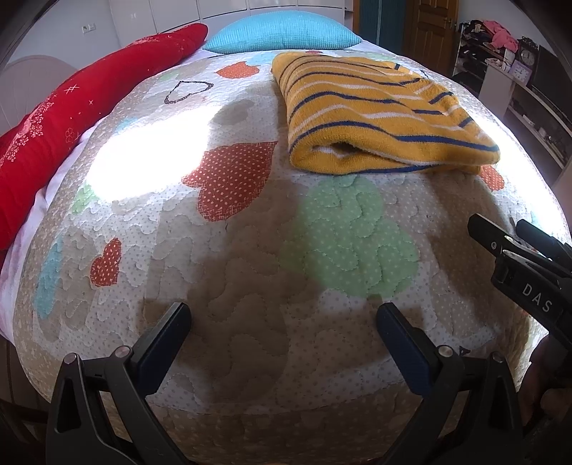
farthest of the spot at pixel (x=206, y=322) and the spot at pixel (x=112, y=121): spot at pixel (x=112, y=121)
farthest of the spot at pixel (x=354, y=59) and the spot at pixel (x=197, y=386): spot at pixel (x=354, y=59)
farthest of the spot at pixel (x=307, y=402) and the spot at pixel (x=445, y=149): spot at pixel (x=445, y=149)
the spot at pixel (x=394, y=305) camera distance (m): 0.100
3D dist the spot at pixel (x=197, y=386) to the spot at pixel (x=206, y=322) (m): 0.038
